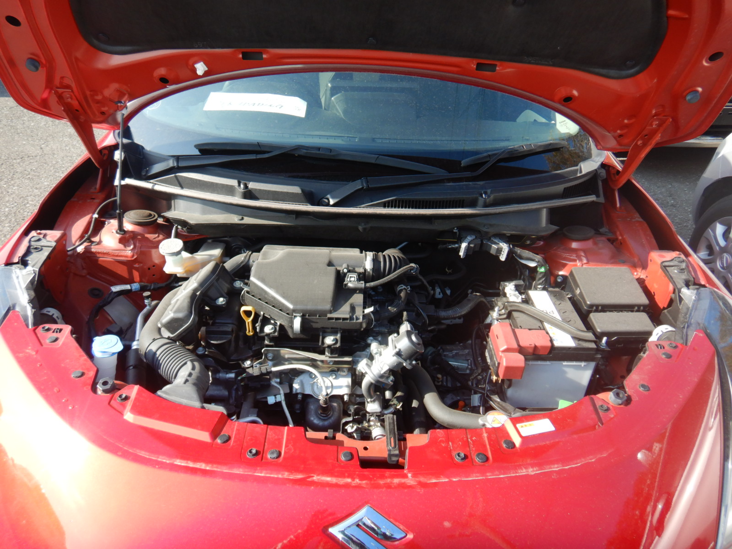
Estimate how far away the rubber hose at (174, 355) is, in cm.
106.3
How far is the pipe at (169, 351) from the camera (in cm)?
106.3
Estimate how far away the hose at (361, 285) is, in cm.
113.0
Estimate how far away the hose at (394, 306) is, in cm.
110.0
